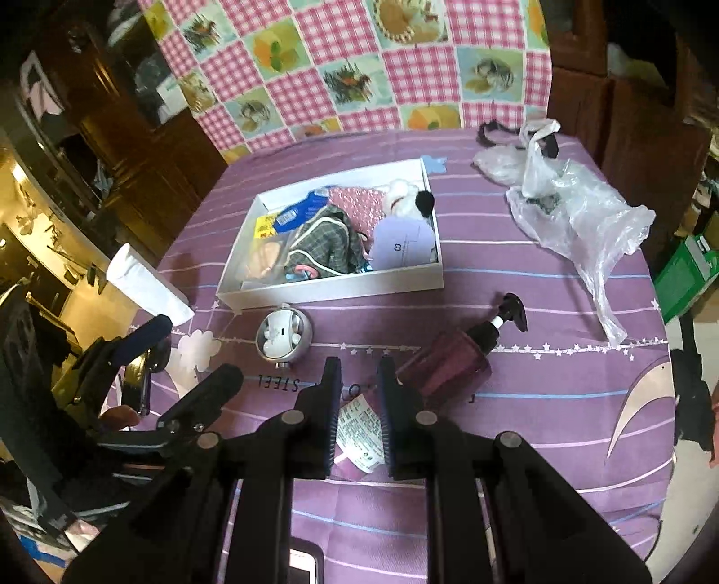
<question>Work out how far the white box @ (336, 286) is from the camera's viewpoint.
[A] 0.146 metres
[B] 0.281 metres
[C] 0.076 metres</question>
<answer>[B]</answer>
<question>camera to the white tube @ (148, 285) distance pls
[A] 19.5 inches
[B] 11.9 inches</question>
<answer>[B]</answer>
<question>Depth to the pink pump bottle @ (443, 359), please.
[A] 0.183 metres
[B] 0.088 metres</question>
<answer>[A]</answer>
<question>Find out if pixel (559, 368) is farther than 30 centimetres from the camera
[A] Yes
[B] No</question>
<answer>[B]</answer>
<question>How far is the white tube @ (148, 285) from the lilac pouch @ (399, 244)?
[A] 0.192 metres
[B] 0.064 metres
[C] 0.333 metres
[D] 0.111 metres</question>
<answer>[C]</answer>
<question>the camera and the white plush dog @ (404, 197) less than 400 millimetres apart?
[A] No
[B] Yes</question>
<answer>[B]</answer>
